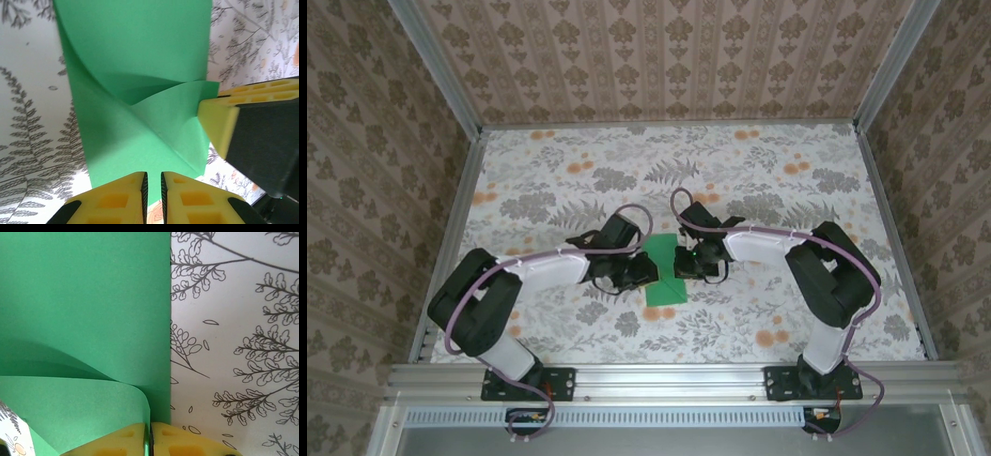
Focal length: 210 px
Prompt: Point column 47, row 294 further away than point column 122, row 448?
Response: Yes.

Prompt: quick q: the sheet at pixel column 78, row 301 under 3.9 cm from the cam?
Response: No.

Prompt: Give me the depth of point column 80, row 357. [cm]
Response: 9.7

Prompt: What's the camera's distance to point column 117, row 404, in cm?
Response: 9.6

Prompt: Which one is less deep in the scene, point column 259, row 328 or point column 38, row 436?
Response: point column 259, row 328

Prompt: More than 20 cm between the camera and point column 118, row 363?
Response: No.

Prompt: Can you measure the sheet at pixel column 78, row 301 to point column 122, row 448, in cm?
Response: 5.9

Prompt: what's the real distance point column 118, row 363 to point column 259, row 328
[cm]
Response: 5.4

